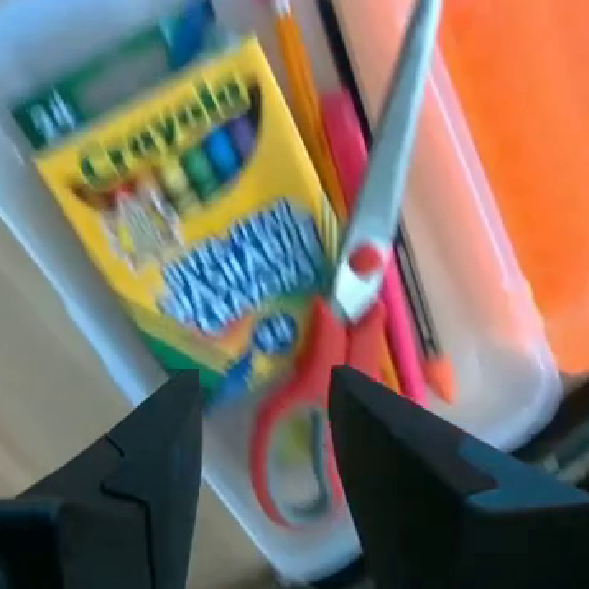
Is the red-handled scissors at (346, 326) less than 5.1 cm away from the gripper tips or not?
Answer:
no
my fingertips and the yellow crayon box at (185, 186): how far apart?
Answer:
7.2 cm
